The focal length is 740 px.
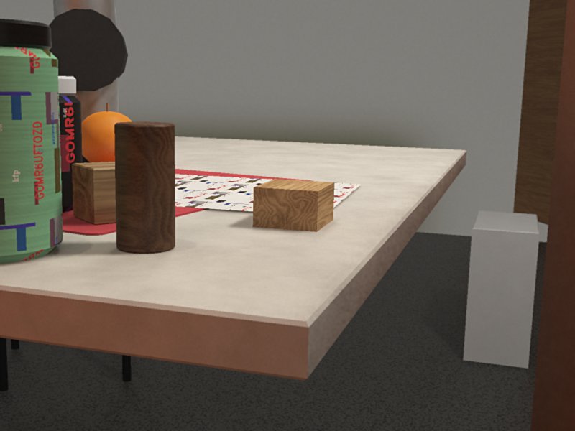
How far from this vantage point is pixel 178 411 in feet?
7.275

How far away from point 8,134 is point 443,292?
10.957 ft

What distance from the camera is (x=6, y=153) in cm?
41.3

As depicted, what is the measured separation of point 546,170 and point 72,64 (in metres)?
5.051

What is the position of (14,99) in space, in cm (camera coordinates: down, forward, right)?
(-6.4, 41.1, -15.1)

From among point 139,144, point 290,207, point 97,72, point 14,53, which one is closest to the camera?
point 14,53

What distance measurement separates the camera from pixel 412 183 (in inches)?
32.74

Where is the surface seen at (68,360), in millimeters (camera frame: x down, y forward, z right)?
(507, 2606, -767)

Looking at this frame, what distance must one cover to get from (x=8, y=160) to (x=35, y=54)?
6.2 centimetres

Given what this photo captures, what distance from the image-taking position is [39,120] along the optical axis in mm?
425

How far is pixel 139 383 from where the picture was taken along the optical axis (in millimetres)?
2422

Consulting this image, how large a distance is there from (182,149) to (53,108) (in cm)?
74.6

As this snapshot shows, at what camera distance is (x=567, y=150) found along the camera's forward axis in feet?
3.140

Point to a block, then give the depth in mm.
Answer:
(293,205), 544 mm

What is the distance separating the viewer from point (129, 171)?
1.479ft

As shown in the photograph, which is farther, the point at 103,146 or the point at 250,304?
the point at 103,146

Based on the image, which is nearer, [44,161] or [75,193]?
[44,161]

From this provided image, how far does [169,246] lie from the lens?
46.7 centimetres
